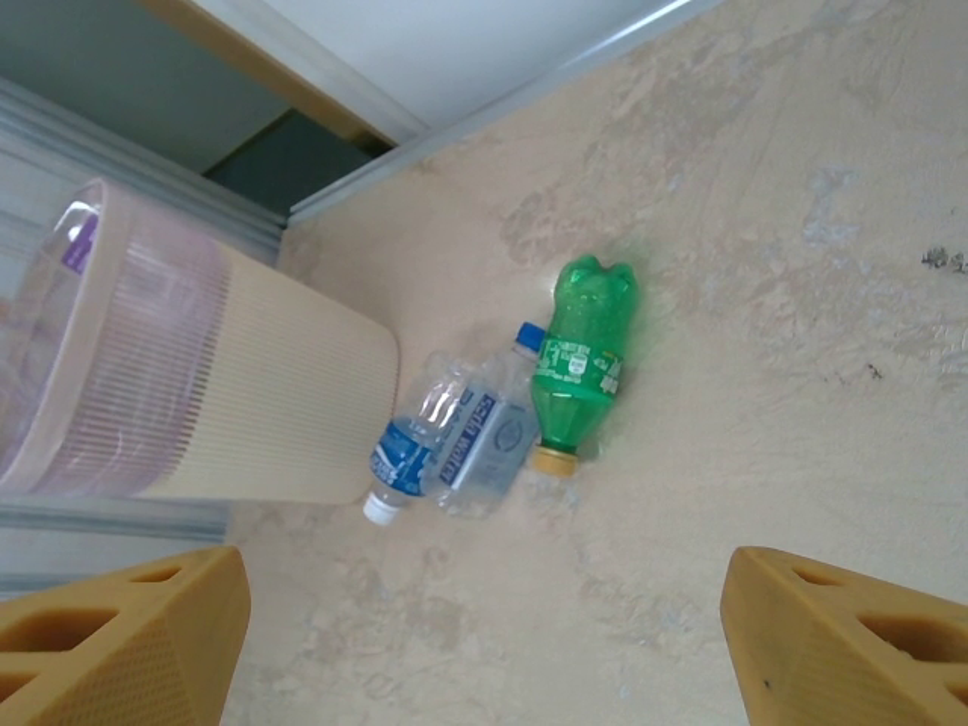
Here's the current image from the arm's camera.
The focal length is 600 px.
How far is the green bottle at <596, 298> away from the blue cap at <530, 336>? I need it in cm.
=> Estimated: 6.7 centimetres.
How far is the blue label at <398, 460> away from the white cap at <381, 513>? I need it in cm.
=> Estimated: 5.8 centimetres.
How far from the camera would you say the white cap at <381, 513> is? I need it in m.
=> 0.526 metres.
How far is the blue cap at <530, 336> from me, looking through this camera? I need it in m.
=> About 0.468 metres from the camera.
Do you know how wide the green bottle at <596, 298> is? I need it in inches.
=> 2.2 inches wide.
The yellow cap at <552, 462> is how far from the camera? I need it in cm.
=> Approximately 41.8 centimetres.
